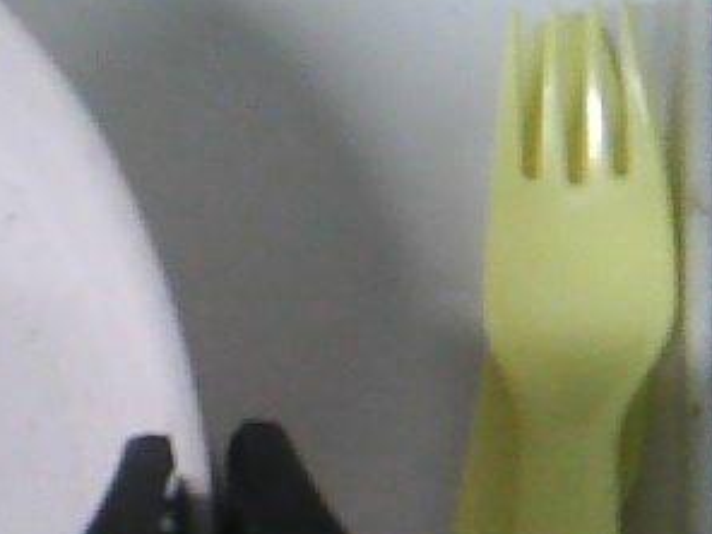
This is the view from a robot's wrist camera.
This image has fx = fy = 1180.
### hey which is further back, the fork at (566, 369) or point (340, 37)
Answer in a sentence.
Of the pair the fork at (566, 369) and point (340, 37), the one farther out is point (340, 37).

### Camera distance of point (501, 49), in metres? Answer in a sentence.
Looking through the camera, point (501, 49) is about 0.186 metres away.

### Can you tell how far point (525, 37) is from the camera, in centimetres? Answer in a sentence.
Point (525, 37) appears at a camera distance of 18.0 centimetres.

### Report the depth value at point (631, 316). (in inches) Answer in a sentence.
Point (631, 316) appears at a camera distance of 6.3 inches.

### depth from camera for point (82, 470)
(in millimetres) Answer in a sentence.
The estimated depth of point (82, 470) from the camera is 138 millimetres.

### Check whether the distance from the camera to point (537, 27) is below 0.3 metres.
Yep

